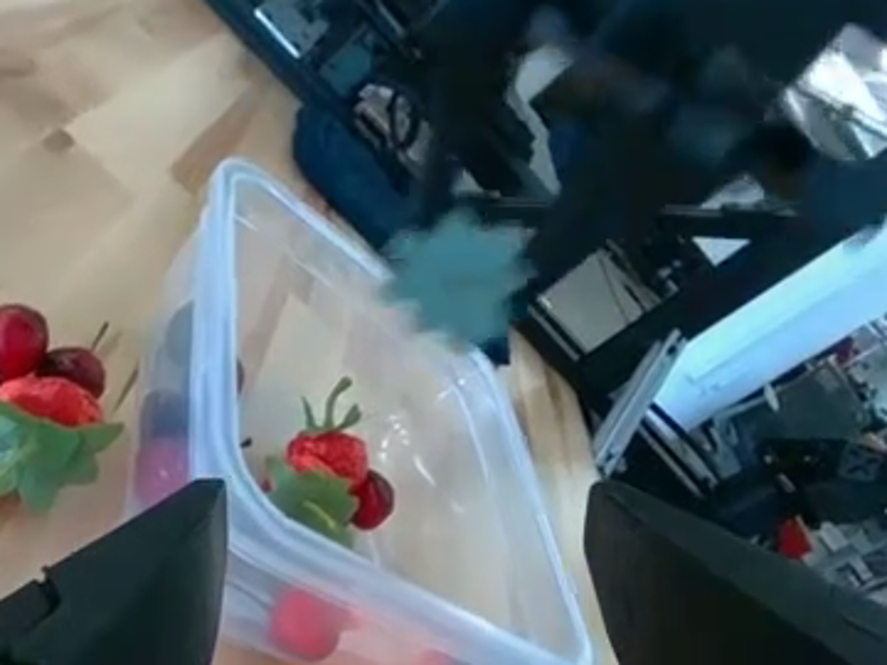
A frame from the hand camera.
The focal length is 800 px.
how far till the fingertips are even with the red cherry seen at (x=11, y=338)
Round it. Use a full sentence. -> The approach-axis offset between the TCP and the red cherry seen at (x=11, y=338) is 10 centimetres.
For alignment with the red cherry seen at (x=11, y=338), what lateral step should the arm take? Round it. Use a full sentence. -> The side-to-side move that centers the gripper on the red cherry seen at (x=11, y=338) is 10 centimetres left.
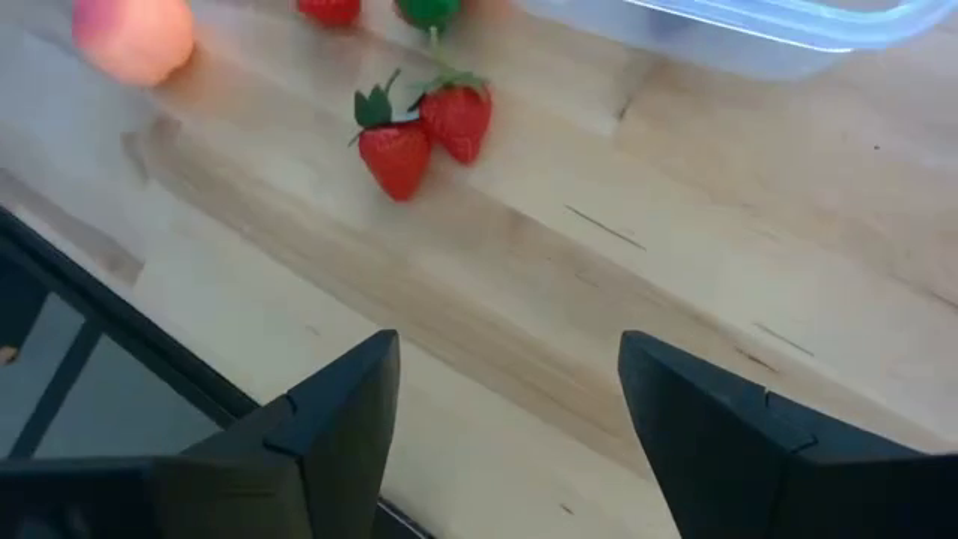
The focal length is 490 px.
how far till the fingertips are even with the red strawberry seen at (x=457, y=105)
Round it. Use a full sentence. -> The approach-axis offset between the TCP and the red strawberry seen at (x=457, y=105) is 12 centimetres.
For alignment with the red strawberry seen at (x=457, y=105), what lateral step should the arm take? Round it. Use a full sentence. -> The side-to-side move that centers the gripper on the red strawberry seen at (x=457, y=105) is 2 centimetres left.
